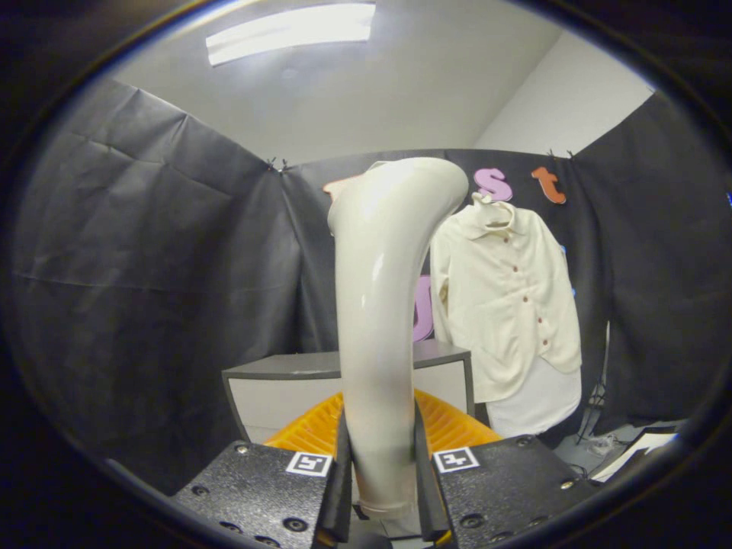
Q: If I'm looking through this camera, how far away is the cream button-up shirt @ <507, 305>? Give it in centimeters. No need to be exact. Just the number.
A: 57
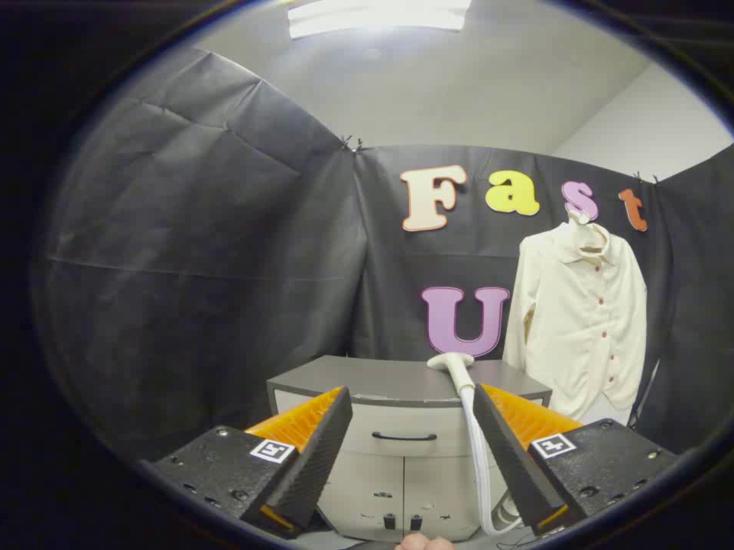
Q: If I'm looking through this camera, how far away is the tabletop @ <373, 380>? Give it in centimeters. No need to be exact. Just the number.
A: 47
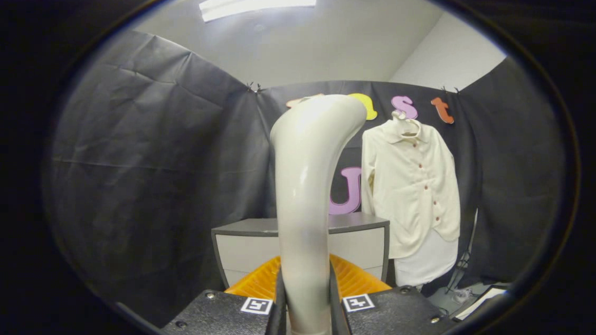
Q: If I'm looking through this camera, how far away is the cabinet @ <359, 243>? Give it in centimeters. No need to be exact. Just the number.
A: 40
